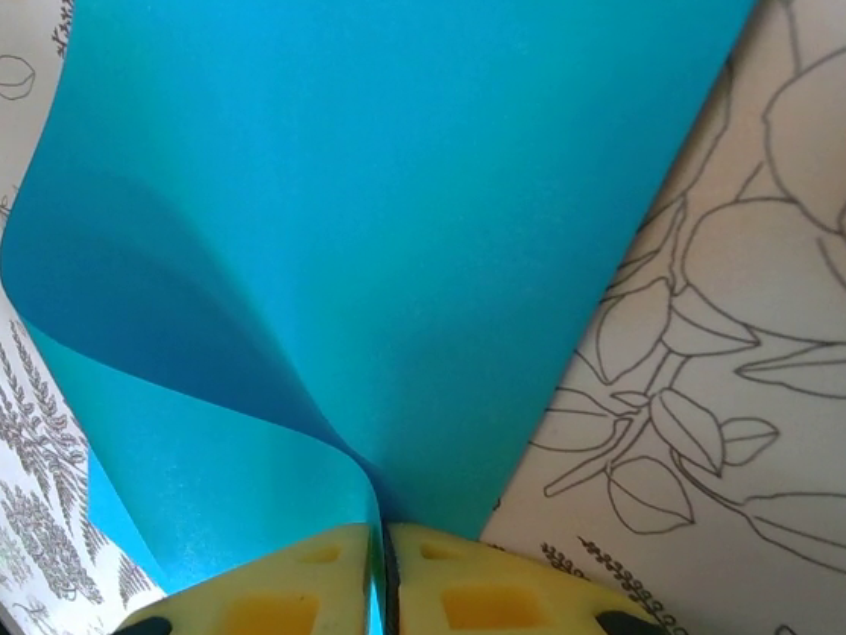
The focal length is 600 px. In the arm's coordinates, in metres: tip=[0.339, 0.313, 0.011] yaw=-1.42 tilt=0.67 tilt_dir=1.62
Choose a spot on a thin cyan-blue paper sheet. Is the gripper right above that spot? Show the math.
Thin cyan-blue paper sheet: at (331, 204)
Where the gripper would land: (384, 545)
Error right in the picture ≈ -0.006 m
Error up in the picture ≈ 0.054 m
Picture right, in the arm's axes = (cos(yaw), sin(yaw)) = (cos(-1.42), sin(-1.42)) = (0.150, -0.989)
Picture up, in the arm's axes = (-sin(yaw), cos(yaw)) = (0.989, 0.150)
Move = error right · picture right + error up · picture up = -0.006 · (0.150, -0.989) + 0.054 · (0.989, 0.150) = (0.053, 0.014) m
Goal = tip + move = (0.339, 0.313) + (0.053, 0.014) = (0.392, 0.327) m
Length of the move = √(0.053² + 0.014²) = 0.055 m
Lined up (within 0.02 m)? 0.055 ≥ 0.02, so no
